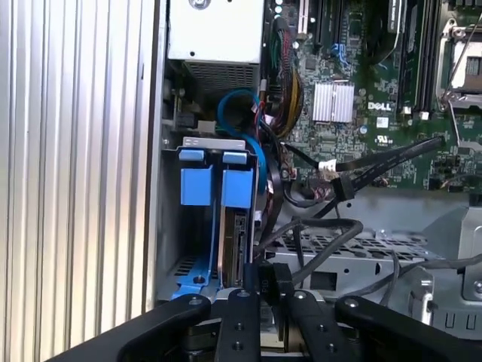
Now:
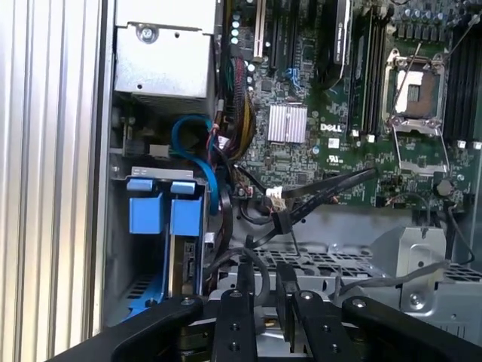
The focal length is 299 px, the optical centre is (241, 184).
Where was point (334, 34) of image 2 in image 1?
[387, 1]
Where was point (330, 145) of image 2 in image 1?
[378, 125]
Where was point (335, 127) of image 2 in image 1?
[384, 105]
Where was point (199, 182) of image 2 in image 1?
[250, 152]
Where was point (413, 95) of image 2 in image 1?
[472, 68]
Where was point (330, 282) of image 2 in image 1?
[383, 265]
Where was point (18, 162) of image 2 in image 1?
[68, 146]
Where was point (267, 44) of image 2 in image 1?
[312, 20]
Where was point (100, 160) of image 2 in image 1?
[153, 128]
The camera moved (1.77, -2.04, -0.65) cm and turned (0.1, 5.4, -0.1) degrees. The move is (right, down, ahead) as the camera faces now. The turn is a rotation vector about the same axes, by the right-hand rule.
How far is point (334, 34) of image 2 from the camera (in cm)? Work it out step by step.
Same point in image 1: (387, 1)
Lens distortion: small
Without the rotation = (387, 1) rotated by (-0.1, -5.4, 0.1) degrees = (354, 9)
Parallax in y = 9 - 34 = -25 px
Pixels from centre = 9 - 184 = -175 px
Depth = (focal length · move down - pixels from centre · move ahead) / parallax = (299 · (-2.04) - (-175) · (-0.65)) / (-25) = (-609.96 - 113.75) / (-25) = -723.71 / (-25) = 28.9 cm
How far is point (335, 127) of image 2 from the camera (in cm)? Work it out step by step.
Same point in image 1: (384, 105)
Lens distortion: small
Without the rotation = (384, 105) rotated by (-0.1, -5.4, 0.1) degrees = (351, 109)
Parallax in y = 109 - 127 = -18 px
Pixels from centre = 109 - 184 = -75 px
Depth = (focal length · move down - pixels from centre · move ahead) / parallax = (299 · (-2.04) - (-75) · (-0.65)) / (-18) = (-609.96 - 48.75) / (-18) = -658.71 / (-18) = 36.6 cm
